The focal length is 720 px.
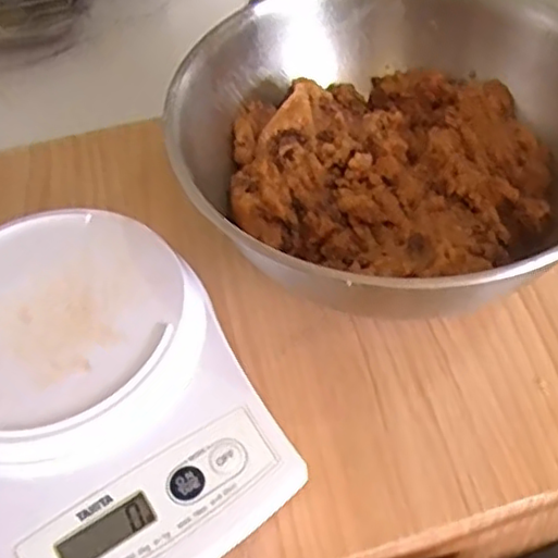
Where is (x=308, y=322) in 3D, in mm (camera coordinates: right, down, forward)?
(15, 22, 371)

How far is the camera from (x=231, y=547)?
0.295 metres

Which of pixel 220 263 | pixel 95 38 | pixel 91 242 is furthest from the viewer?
pixel 95 38

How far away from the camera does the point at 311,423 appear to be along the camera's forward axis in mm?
336

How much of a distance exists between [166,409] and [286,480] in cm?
5.9

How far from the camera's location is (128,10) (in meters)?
0.545

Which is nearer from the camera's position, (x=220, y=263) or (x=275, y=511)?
(x=275, y=511)

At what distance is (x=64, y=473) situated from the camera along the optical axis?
0.303 meters

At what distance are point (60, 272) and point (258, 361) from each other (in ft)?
0.334

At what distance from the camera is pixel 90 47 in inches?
21.07

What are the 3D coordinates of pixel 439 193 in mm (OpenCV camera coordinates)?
(82, -44, 361)

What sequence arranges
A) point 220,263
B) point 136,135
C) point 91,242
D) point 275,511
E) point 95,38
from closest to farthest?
point 275,511 → point 91,242 → point 220,263 → point 136,135 → point 95,38

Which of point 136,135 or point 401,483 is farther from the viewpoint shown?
point 136,135

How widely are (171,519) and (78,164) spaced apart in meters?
0.235

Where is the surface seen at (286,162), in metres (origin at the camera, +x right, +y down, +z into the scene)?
(0.004, -0.060, 0.370)

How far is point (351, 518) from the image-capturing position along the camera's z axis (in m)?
0.308

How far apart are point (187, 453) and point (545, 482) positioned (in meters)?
0.154

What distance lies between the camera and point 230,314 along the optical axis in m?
0.369

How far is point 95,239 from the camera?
0.353 m

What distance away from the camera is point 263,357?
35.6 centimetres

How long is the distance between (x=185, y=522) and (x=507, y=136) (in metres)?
0.246

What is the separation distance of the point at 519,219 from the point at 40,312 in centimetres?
23.6

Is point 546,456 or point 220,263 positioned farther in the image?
point 220,263
